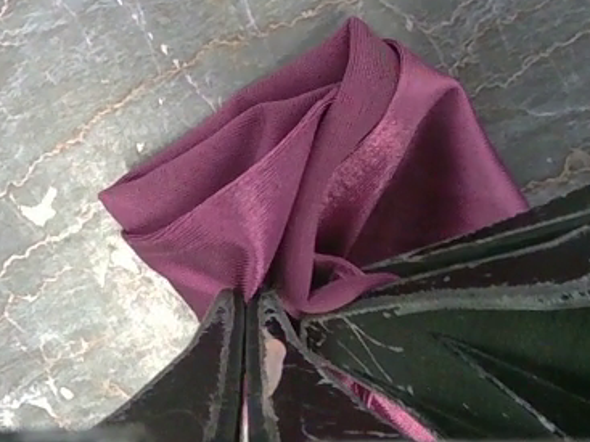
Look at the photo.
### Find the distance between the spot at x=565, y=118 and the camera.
17.1 cm

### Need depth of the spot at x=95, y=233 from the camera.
17.7 cm

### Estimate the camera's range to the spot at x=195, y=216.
15.6 cm

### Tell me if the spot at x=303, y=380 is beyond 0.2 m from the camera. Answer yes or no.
No

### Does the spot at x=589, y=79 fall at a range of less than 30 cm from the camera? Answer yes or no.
Yes

